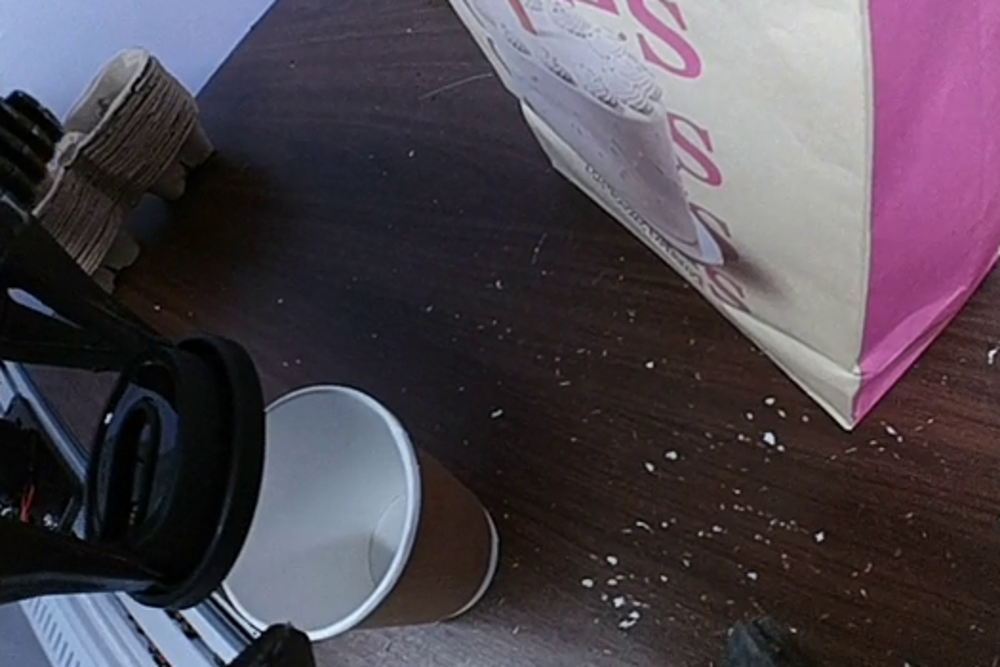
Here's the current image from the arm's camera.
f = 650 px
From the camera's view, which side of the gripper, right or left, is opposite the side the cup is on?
Right.
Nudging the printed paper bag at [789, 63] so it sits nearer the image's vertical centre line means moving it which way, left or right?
Left.
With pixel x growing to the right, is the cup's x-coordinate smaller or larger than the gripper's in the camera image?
Smaller.
